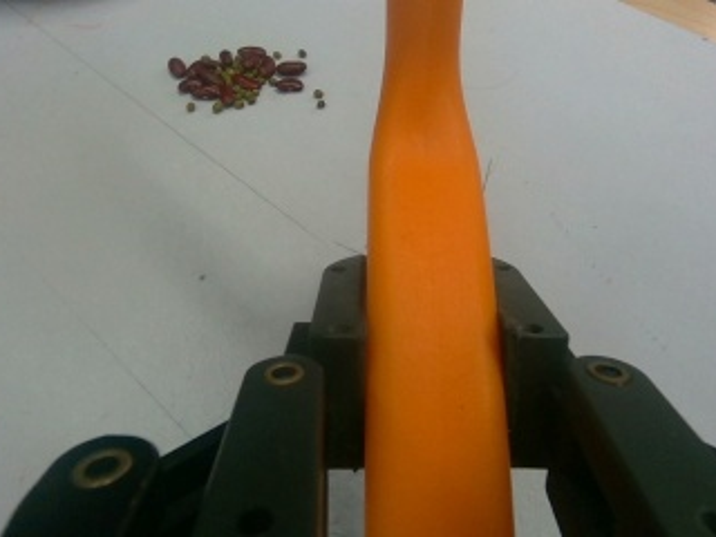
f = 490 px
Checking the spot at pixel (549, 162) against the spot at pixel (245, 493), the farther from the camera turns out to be the spot at pixel (549, 162).
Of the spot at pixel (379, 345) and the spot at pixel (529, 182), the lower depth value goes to the spot at pixel (379, 345).
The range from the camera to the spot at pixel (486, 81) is 285 mm.
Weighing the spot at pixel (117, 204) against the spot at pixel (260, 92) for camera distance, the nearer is the spot at pixel (117, 204).
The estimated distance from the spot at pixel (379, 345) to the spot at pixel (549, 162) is 206 mm.
